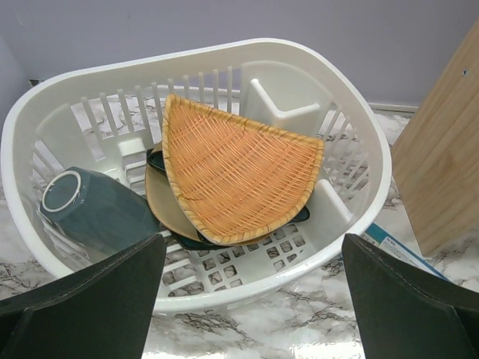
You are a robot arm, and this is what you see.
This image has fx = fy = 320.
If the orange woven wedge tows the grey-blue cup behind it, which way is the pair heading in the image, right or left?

Right

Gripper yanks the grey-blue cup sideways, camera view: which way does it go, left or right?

Right

